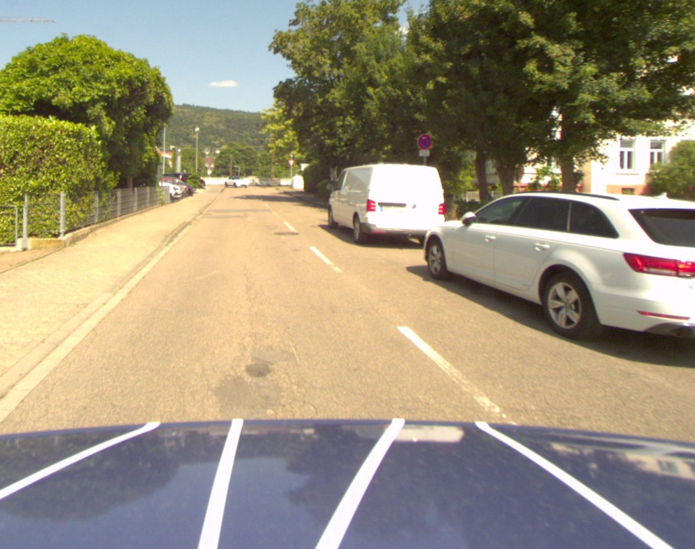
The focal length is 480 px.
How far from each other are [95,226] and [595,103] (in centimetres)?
1188

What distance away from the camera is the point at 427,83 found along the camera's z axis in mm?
12624

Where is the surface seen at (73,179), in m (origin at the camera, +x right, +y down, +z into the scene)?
(-5.99, -1.96, 9.23)

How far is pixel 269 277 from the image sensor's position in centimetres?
915

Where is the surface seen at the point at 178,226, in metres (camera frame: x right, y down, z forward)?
(-5.49, -1.45, 14.63)

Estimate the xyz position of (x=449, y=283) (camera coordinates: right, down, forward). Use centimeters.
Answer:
(134, 7, 744)

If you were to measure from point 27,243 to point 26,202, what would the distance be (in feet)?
3.00

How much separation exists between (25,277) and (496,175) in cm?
1218

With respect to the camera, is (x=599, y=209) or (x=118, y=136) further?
(x=599, y=209)

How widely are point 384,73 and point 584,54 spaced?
41.0ft

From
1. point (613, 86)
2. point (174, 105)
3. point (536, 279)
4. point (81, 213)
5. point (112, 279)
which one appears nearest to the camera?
point (536, 279)

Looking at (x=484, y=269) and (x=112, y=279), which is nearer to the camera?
(x=484, y=269)

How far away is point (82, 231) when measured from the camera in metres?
10.8

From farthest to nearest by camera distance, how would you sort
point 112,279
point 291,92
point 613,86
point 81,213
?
point 291,92
point 613,86
point 81,213
point 112,279

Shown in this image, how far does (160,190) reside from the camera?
2089cm

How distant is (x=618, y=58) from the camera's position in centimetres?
1066

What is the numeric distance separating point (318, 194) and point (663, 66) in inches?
1189

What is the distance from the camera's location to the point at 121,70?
1130 centimetres

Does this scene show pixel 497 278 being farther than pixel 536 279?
Yes

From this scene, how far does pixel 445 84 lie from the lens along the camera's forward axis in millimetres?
12444

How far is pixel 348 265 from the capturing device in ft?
36.5

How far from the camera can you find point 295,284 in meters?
8.63

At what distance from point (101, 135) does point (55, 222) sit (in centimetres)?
285
